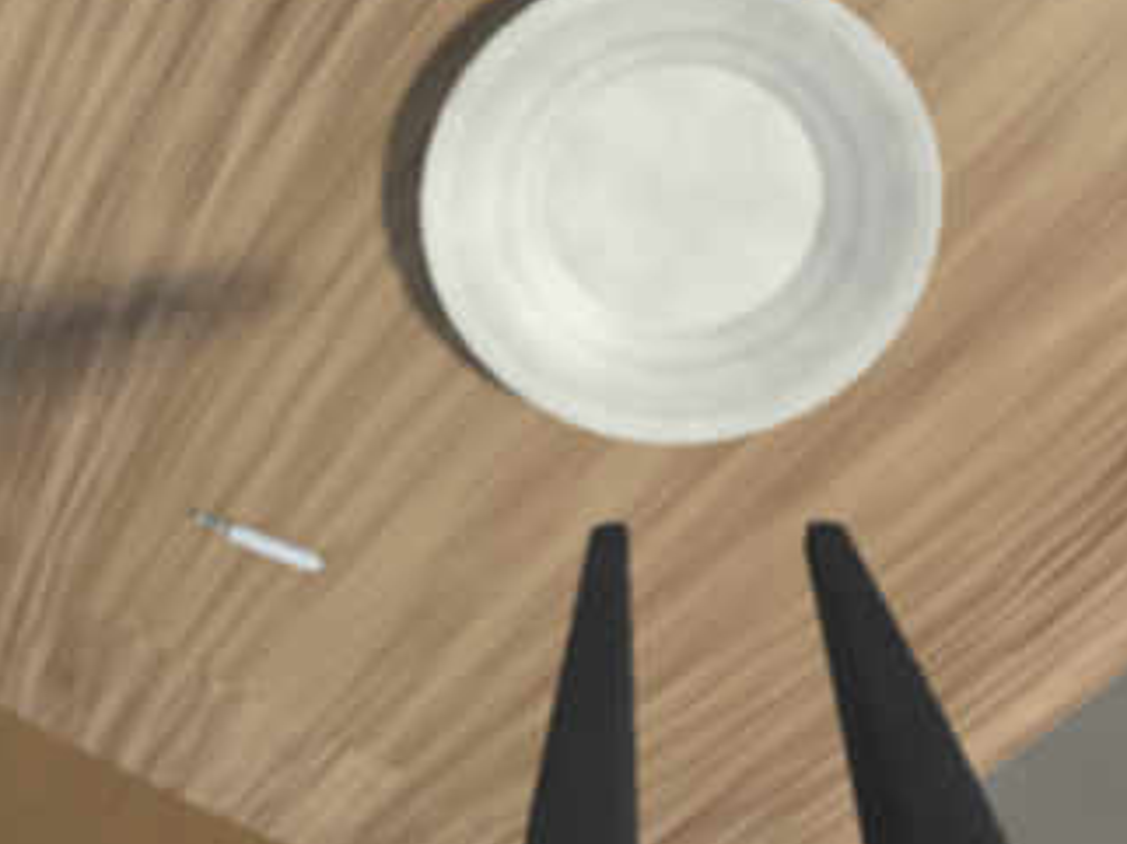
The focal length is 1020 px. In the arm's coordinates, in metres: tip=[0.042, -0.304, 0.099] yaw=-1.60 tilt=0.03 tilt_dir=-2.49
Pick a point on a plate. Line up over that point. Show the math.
Plate: pixel (680, 201)
Spot straight below the gripper: (654, 194)
Gap right in the image ~ 0.007 m
Gap up in the image ~ -0.002 m
Image right, in the arm's axes = (cos(yaw), sin(yaw)) = (cos(-1.60), sin(-1.60)) = (-0.029, -1.000)
Image up, in the arm's axes = (-sin(yaw), cos(yaw)) = (1.000, -0.029)
Move = gap right * image right + gap up * image up = 0.007 * (-0.029, -1.000) + (-0.002) * (1.000, -0.029) = (-0.002, -0.007) m
Target = tip + move = (0.042, -0.304) + (-0.002, -0.007) = (0.040, -0.311) m
Distance to move = sqrt((-0.002)**2 + (-0.007)**2) = 0.007 m
Lined up already (within 0.02 m)? 0.007 < 0.02, so yes
